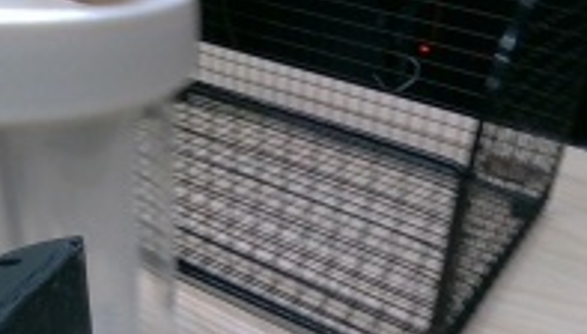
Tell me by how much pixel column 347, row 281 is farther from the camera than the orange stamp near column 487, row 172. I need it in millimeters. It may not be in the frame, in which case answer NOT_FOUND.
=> NOT_FOUND
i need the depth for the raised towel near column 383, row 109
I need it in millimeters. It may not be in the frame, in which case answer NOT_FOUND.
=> NOT_FOUND
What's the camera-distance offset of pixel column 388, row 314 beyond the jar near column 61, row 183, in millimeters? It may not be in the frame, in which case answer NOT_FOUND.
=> 171 millimetres
